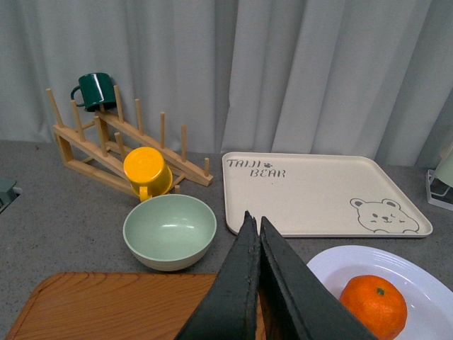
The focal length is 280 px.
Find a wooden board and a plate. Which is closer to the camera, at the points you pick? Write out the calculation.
Wooden board: pixel (148, 306), depth ≈ 35.9 cm
Plate: pixel (310, 195), depth ≈ 60.1 cm
Compare the depths: 35.9 < 60.1
Closer to the camera: wooden board
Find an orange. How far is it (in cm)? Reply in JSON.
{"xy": [375, 301], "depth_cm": 32.2}
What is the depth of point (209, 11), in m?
0.54
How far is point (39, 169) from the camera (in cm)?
62.2
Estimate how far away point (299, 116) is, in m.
0.65
